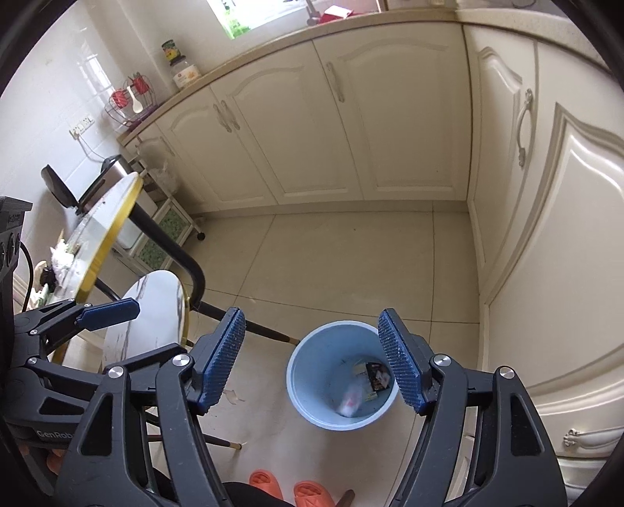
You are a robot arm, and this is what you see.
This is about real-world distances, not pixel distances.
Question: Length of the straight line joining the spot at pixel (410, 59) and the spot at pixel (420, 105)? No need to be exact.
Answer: 6 inches

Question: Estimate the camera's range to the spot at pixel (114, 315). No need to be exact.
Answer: 6 inches

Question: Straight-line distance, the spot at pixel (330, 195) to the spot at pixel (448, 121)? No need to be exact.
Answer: 22 inches

